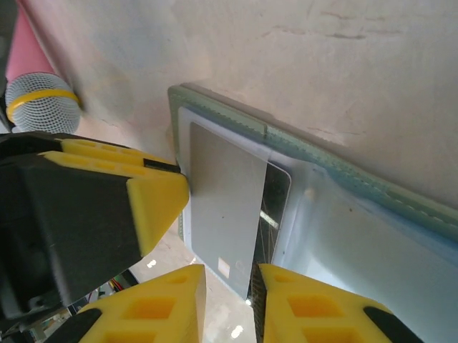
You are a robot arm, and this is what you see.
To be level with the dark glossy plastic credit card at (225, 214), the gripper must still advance 3.9 centimeters.
